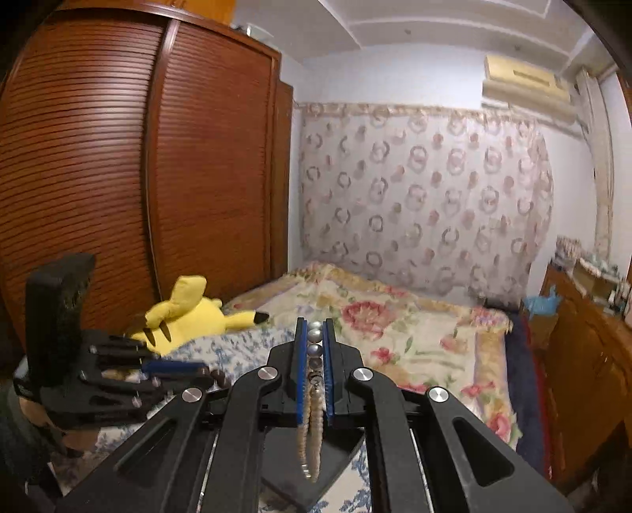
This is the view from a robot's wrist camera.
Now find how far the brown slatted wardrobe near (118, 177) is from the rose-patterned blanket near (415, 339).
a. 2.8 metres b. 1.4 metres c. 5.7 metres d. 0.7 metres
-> b
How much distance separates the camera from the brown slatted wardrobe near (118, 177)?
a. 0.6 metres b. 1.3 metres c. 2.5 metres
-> a
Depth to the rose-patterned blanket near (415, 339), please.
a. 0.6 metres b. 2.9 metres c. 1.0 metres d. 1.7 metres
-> c
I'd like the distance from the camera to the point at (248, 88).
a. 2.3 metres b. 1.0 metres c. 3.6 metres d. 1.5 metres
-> b
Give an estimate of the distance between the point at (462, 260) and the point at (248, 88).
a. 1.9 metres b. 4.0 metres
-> a
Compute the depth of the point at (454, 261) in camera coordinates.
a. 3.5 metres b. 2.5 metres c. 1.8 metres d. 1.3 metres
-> c
